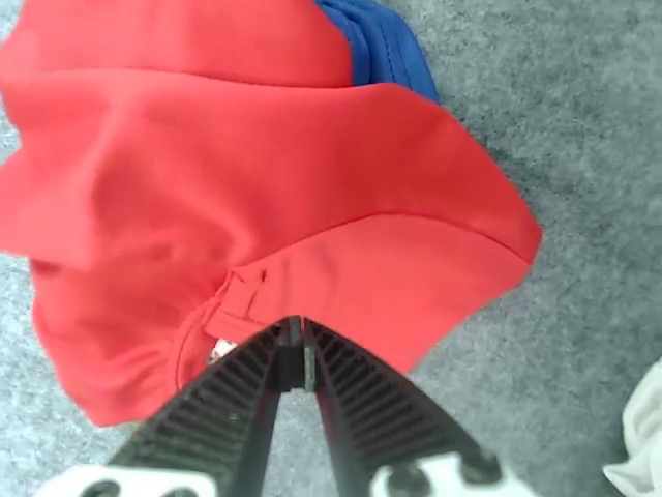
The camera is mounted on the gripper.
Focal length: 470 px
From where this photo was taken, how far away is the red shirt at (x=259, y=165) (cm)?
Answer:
Approximately 13.5 centimetres.
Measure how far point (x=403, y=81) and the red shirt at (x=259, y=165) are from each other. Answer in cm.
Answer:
Approximately 8.5 centimetres.
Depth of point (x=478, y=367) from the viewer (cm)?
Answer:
Approximately 22.7 centimetres.
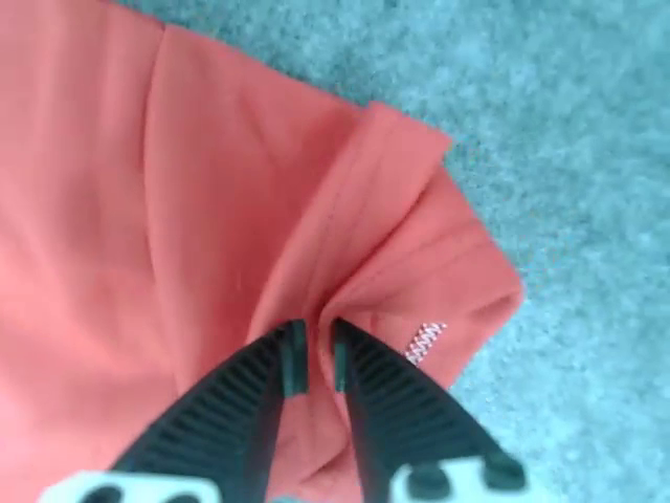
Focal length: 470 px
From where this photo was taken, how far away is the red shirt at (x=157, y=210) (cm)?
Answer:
Approximately 12.2 centimetres.
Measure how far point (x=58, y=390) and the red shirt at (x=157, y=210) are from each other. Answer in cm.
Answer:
Approximately 6.5 centimetres.
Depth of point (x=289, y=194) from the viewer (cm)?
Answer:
Approximately 12.3 centimetres.
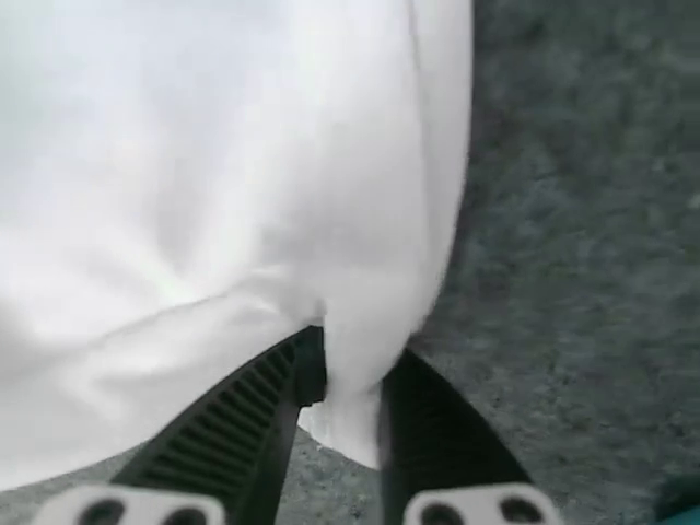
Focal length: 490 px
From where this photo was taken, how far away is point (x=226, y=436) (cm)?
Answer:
Approximately 9.1 centimetres.
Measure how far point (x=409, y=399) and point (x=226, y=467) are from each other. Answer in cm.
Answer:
Approximately 3.9 centimetres.
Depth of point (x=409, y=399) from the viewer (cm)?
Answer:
Approximately 10.4 centimetres.
